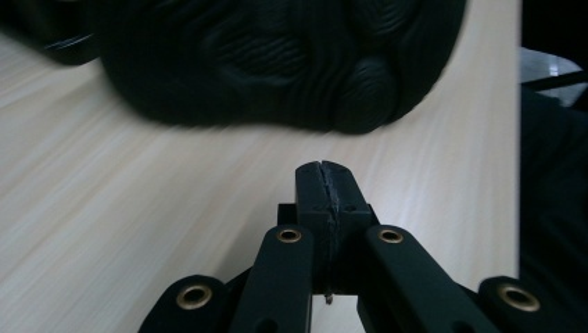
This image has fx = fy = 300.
- What distance separates the spot at pixel (253, 285) from the spot at pixel (420, 149)?
[1] 0.08 m
[2] 0.16 m
- 2
- Estimate depth: the spot at pixel (230, 129).
[1] 0.30 m
[2] 0.10 m
[3] 0.17 m
- 3
- Depth of the spot at pixel (420, 149) from the viewer?
[1] 0.19 m
[2] 0.11 m
[3] 0.07 m
[4] 0.04 m
- 1
